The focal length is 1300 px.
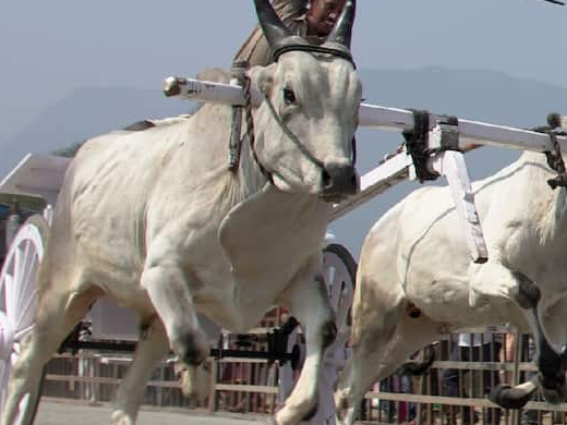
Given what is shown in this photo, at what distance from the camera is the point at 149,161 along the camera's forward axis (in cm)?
739

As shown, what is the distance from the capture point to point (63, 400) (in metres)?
19.0

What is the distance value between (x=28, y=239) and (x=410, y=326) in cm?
281

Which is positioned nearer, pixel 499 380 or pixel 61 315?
pixel 61 315

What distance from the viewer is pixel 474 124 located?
771 cm

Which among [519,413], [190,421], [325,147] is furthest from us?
[190,421]

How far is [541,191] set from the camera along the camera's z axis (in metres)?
8.28

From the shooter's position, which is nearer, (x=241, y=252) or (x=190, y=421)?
(x=241, y=252)

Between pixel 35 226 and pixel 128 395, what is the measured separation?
1705 millimetres

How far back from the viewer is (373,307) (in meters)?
9.37

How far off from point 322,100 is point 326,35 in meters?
1.22

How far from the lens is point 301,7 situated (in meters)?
7.28

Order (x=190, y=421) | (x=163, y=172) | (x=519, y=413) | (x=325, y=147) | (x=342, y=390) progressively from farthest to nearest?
(x=190, y=421) > (x=519, y=413) > (x=342, y=390) > (x=163, y=172) > (x=325, y=147)

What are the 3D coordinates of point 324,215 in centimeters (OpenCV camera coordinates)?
(21, 1, 671)

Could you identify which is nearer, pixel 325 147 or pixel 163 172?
pixel 325 147

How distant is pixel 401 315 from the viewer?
9350 mm

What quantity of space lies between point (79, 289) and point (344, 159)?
8.03 ft

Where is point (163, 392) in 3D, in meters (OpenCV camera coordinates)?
(-1.68, 2.52, 18.21)

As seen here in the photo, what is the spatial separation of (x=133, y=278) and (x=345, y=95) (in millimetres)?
1837

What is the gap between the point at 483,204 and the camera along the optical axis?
28.6 feet

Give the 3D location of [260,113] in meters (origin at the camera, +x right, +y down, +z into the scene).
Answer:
(-0.12, -0.49, 6.50)

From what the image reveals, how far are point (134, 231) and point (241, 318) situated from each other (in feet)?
3.17

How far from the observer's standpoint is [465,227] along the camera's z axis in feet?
24.9
